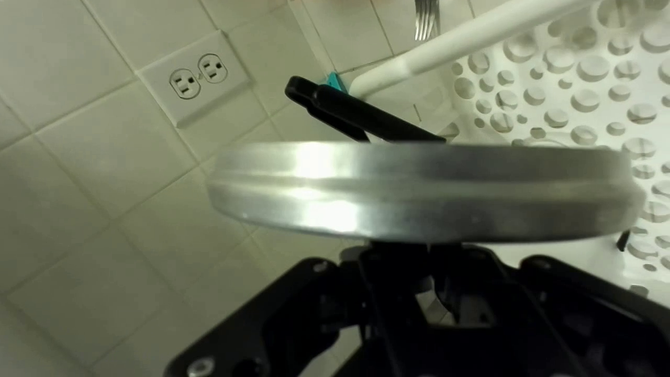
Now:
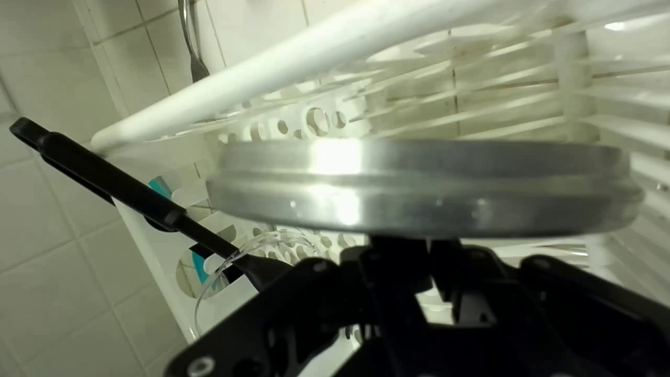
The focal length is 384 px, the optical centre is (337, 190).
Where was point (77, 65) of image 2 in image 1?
[282, 23]
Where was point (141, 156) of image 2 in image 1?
[392, 93]
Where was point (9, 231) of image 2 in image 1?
hidden
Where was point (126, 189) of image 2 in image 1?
[389, 128]
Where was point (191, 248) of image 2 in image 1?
hidden
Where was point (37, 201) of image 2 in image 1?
hidden
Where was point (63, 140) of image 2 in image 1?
[331, 90]
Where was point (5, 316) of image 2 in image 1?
[275, 255]
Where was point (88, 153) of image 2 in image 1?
[352, 99]
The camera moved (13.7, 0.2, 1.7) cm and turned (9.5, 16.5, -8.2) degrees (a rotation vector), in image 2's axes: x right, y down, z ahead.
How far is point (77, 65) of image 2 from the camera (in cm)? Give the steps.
Same point in image 1: (282, 23)
Lens distortion: small
Corrected for the turn = (282, 23) rotated by (-9.5, -16.5, 8.2) degrees = (190, 71)
Shift in x = 190 - 77 = 113 px
Pixels from centre = 190 - 337 = -147 px
Depth = (focal length * move right - pixels from centre * move ahead) / shift = (384 * 13.7 - (-147) * 1.7) / 113 = (5260.8 - (-249.9)) / 113 = 5510.7 / 113 = 48.8 cm
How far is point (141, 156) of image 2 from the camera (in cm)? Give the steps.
Same point in image 1: (392, 93)
Lens distortion: small
Corrected for the turn = (392, 93) rotated by (-9.5, -16.5, 8.2) degrees = (289, 160)
Shift in x = 289 - 141 = 148 px
Pixels from centre = 289 - 337 = -48 px
Depth = (focal length * move right - pixels from centre * move ahead) / shift = (384 * 13.7 - (-48) * 1.7) / 148 = (5260.8 - (-81.6)) / 148 = 5342.4 / 148 = 36.1 cm
